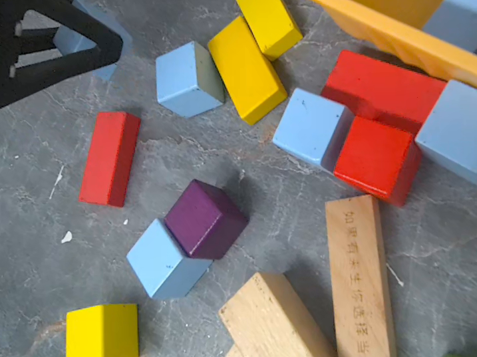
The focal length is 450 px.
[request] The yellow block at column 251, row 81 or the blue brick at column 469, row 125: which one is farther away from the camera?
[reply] the yellow block
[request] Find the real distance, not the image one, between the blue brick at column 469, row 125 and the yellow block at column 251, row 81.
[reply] 12.6 centimetres
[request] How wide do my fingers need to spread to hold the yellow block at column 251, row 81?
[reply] 2.9 centimetres
